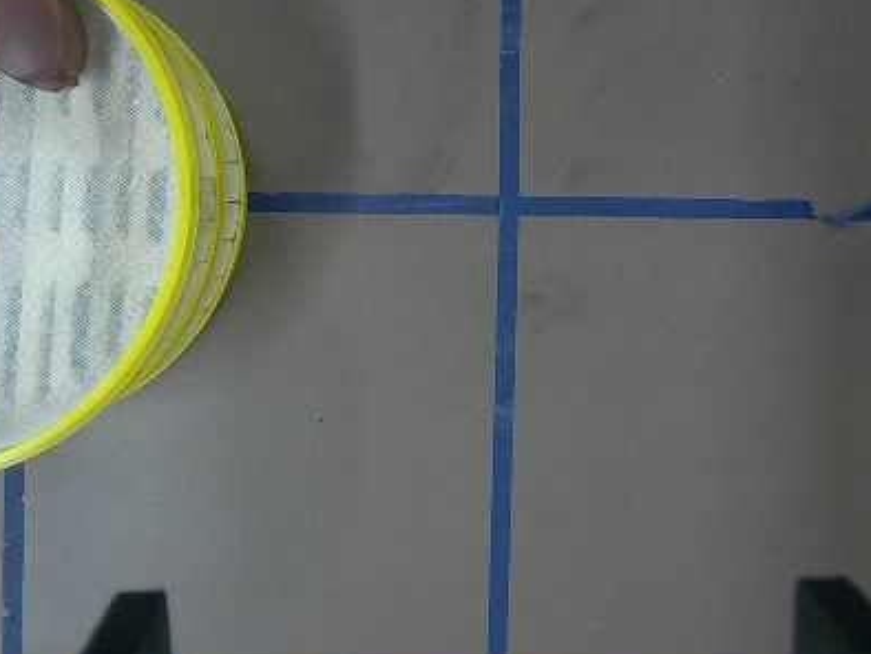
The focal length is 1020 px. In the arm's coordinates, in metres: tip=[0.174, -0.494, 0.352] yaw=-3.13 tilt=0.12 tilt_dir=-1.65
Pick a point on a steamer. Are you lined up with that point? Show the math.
Steamer: pixel (211, 215)
Spot straight below the gripper: (418, 363)
Gap right in the picture ~ -0.088 m
Gap up in the picture ~ 0.072 m
Picture right, in the arm's axes = (cos(yaw), sin(yaw)) = (cos(-3.13), sin(-3.13)) = (-1.000, -0.012)
Picture up, in the arm's axes = (-sin(yaw), cos(yaw)) = (0.012, -1.000)
Move = gap right * picture right + gap up * picture up = -0.088 * (-1.000, -0.012) + 0.072 * (0.012, -1.000) = (0.089, -0.071) m
Goal = tip + move = (0.174, -0.494) + (0.089, -0.071) = (0.263, -0.565) m
Length of the move = sqrt(0.089**2 + (-0.071)**2) = 0.114 m
Lined up (within 0.02 m)? 0.114 >= 0.02, so no
